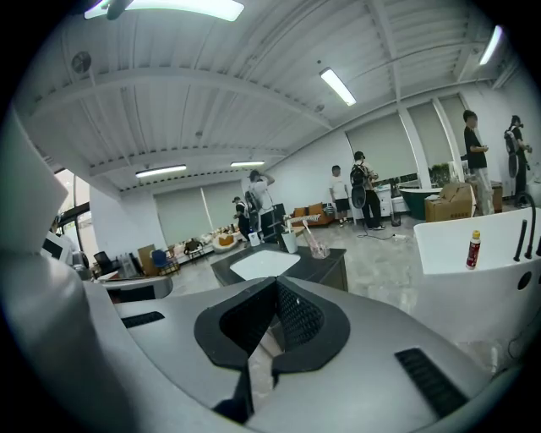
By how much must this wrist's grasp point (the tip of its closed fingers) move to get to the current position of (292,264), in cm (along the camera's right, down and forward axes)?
(8.4, 18.0, 48.7)

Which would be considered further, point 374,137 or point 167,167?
point 374,137

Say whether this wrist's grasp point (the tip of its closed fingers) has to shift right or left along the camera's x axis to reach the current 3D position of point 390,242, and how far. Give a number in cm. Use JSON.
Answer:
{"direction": "right", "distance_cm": 182.3}

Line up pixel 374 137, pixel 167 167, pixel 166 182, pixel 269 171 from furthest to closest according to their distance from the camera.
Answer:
pixel 269 171 > pixel 166 182 > pixel 374 137 > pixel 167 167

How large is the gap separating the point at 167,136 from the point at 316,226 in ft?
14.584

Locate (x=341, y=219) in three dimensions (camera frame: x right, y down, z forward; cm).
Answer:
(178.5, 9.0, 329.1)

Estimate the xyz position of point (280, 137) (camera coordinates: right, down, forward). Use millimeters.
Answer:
(93, -2273, 3337)

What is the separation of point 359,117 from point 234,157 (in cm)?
393.8

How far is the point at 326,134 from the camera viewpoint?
337.9cm

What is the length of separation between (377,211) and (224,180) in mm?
5146

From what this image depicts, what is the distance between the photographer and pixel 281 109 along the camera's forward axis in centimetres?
214.8

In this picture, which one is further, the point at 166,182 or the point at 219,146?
the point at 166,182

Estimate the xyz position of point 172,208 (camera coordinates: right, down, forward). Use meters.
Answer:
(-3.695, -0.273, 3.749)

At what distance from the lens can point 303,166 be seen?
4249 millimetres

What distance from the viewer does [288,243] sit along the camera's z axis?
27.99 inches

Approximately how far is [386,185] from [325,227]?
6.494 feet

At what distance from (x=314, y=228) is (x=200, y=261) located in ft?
12.101

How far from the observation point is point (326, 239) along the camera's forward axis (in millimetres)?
2689

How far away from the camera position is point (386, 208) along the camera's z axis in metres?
2.359

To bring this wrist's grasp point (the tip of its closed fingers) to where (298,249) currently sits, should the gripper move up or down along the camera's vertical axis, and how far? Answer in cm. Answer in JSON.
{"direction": "down", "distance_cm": 14.6}

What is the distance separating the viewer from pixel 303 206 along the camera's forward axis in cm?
467.3

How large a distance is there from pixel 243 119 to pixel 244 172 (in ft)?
10.915

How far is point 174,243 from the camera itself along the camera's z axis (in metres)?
3.714

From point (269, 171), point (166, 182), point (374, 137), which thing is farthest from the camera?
point (269, 171)

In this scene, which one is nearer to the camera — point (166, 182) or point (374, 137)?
point (374, 137)

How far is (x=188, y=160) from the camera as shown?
2.948m

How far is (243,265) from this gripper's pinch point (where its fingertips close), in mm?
705
